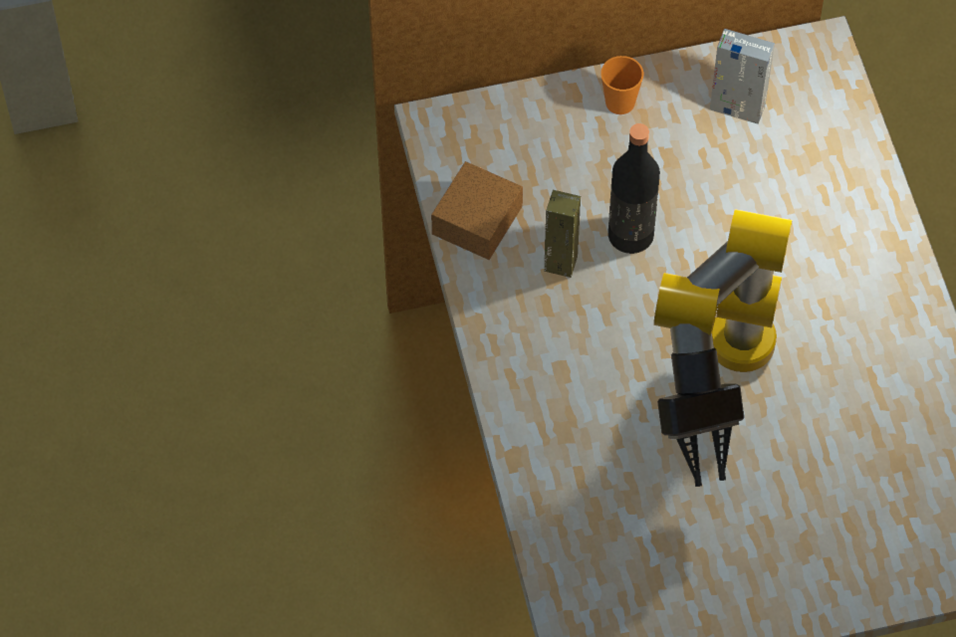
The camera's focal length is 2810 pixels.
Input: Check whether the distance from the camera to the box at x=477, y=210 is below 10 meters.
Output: Yes.
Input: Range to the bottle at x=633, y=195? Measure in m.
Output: 4.43 meters.
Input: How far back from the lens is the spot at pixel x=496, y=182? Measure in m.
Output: 4.58 meters.
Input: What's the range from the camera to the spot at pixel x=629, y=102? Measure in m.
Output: 4.69 meters.
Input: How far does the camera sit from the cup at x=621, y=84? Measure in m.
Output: 4.73 meters.
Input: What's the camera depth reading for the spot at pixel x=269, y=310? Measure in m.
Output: 5.58 meters.
